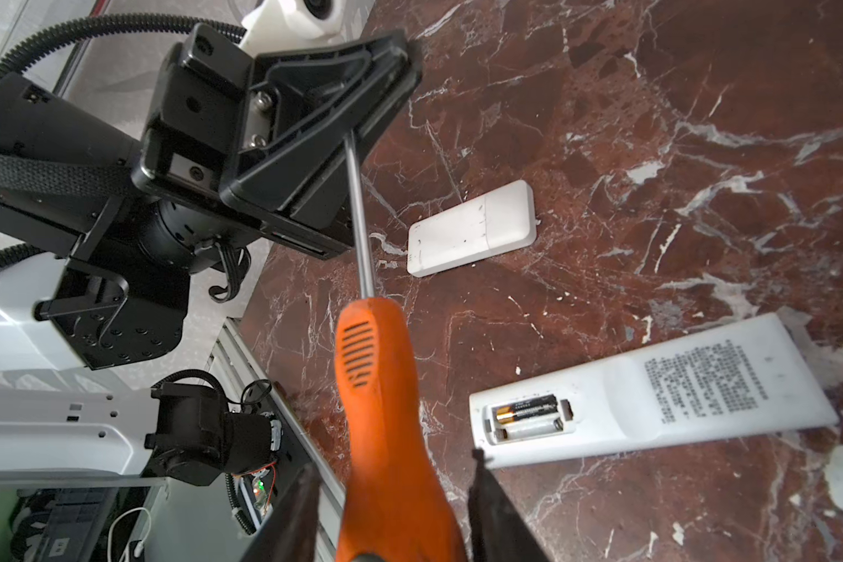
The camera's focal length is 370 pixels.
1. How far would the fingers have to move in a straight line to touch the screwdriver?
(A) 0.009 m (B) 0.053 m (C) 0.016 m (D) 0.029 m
D
